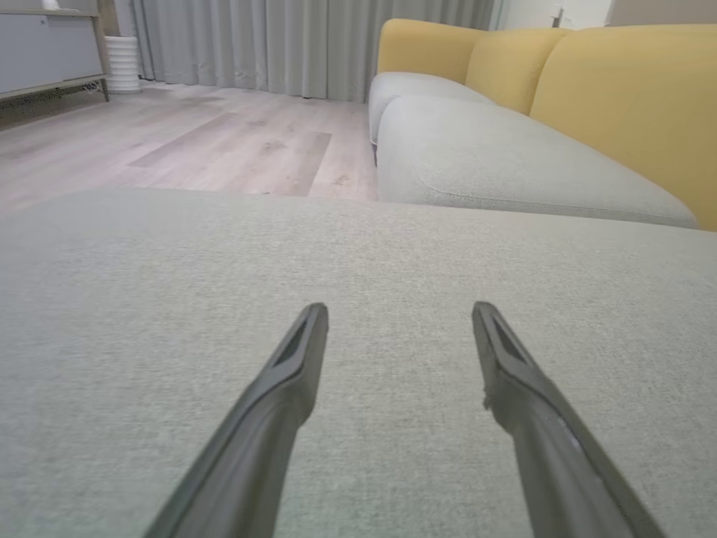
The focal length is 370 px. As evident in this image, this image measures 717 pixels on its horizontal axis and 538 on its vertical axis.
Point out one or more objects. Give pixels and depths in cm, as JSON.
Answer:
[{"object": "cabinet", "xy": [4, 52], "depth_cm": 177.4}]

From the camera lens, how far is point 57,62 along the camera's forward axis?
2.099 metres

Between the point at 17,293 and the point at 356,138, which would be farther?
the point at 356,138

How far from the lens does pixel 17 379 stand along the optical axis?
185mm

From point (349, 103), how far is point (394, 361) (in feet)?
11.842

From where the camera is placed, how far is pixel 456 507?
139mm

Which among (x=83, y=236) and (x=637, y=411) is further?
(x=83, y=236)

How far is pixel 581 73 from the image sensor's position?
1.148 meters

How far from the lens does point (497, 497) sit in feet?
0.465

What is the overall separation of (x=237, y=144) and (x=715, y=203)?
1898 millimetres

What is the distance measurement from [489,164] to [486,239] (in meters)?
0.383

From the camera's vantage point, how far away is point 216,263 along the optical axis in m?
0.274

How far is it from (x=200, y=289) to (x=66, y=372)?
0.081 meters

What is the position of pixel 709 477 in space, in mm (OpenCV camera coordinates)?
(163, 97, 146)

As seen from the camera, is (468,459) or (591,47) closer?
(468,459)

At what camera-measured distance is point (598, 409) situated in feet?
0.571

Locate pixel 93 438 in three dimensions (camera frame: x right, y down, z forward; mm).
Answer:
(-112, 72, 160)

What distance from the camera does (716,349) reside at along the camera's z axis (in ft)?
0.694
